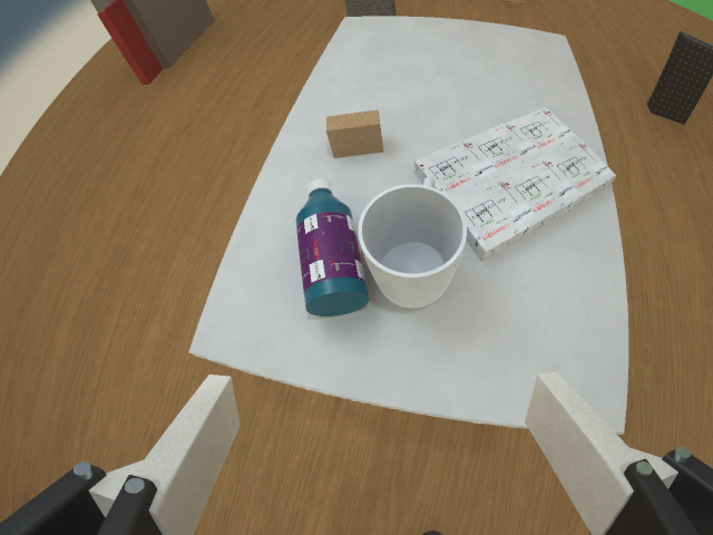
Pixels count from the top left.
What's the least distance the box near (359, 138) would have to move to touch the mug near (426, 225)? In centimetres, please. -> 11.8 cm
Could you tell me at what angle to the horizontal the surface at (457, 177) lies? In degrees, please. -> 0°
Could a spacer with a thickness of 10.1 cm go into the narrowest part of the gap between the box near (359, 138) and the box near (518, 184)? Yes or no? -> no
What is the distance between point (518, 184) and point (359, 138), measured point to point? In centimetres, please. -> 21.7 cm
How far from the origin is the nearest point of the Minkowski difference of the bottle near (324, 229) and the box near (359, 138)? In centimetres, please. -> 7.5 cm
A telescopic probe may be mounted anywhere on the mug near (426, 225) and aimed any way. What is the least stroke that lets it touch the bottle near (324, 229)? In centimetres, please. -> 0.7 cm
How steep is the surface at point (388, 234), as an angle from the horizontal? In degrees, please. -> 85°
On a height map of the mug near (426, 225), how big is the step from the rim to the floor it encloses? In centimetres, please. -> 9.6 cm
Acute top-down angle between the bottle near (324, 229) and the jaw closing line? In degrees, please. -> 79°
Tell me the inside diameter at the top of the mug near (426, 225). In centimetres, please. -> 9.1 cm
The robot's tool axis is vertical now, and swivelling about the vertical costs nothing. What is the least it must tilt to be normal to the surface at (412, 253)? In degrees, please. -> 0°
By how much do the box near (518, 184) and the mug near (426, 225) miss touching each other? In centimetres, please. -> 2.0 cm
